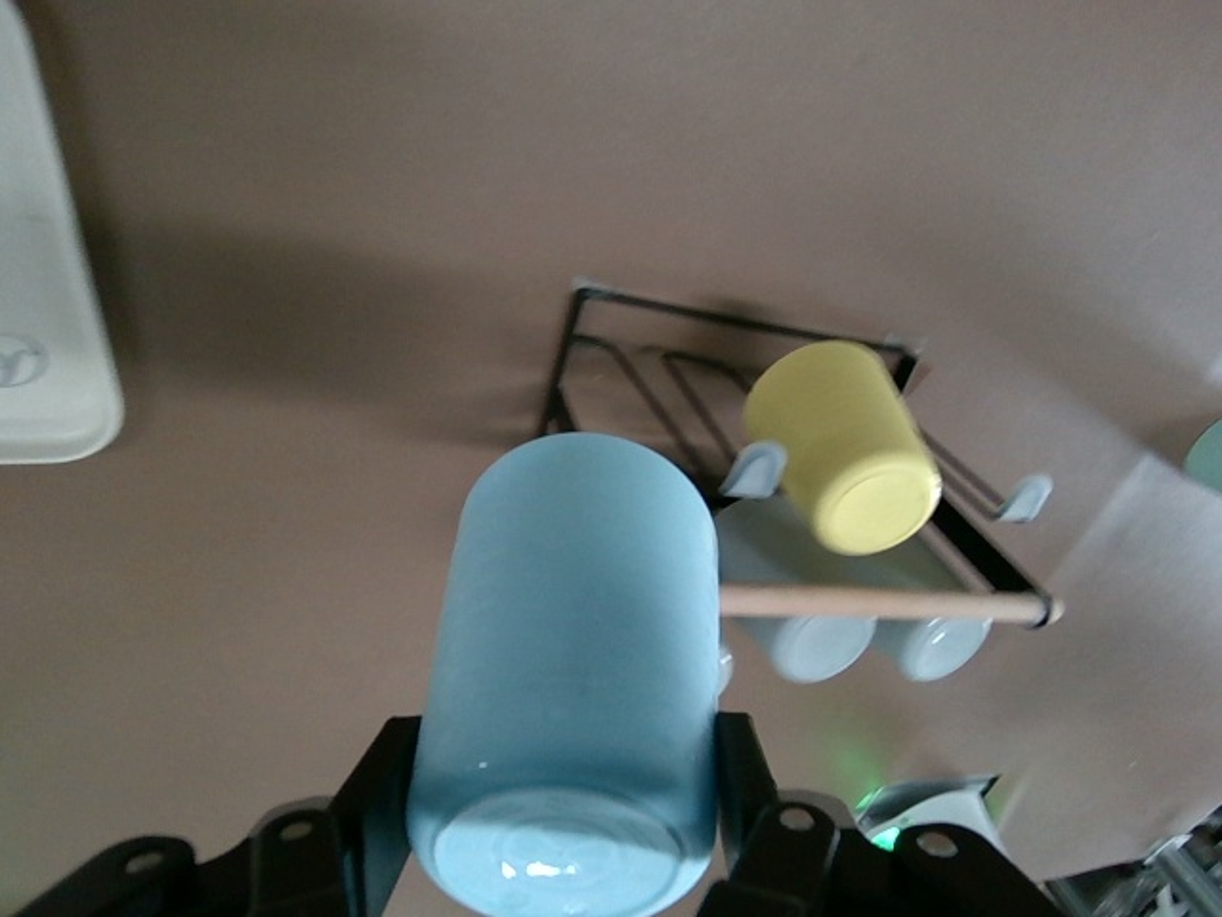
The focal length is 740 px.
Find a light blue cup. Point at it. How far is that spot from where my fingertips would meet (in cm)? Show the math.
Where the fingertips would meet: at (570, 746), depth: about 16.4 cm
Light blue cup: at (562, 801), depth: about 11.6 cm
Ahead = object depth - fingertip depth = 11.6 - 16.4 = -4.8 cm
Right of the fingertips: about 0.2 cm
Down from the fingertips: about -1.0 cm
Total distance = sqrt(ahead^2 + right^2 + down^2) = sqrt((-4.8)^2 + 0.2^2 + (-1.0)^2) = 4.9 cm
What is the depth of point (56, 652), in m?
0.436
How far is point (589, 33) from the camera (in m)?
0.332
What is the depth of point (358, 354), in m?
0.387
